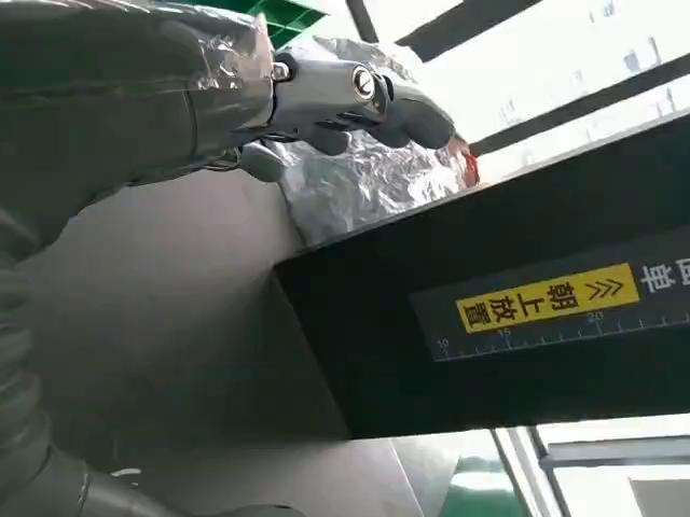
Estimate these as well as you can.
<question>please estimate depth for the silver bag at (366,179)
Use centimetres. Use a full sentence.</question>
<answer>The silver bag at (366,179) is at a depth of 37.9 centimeters.</answer>
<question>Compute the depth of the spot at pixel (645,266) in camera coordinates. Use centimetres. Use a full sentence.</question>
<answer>The distance from the camera to the spot at pixel (645,266) is 21.5 centimeters.</answer>
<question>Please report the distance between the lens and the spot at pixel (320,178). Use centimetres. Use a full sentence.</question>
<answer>The distance between the lens and the spot at pixel (320,178) is 36.7 centimeters.</answer>
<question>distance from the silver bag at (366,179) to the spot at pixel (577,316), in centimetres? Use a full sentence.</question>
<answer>Going straight from the silver bag at (366,179) to the spot at pixel (577,316) covers 19.8 centimeters.</answer>
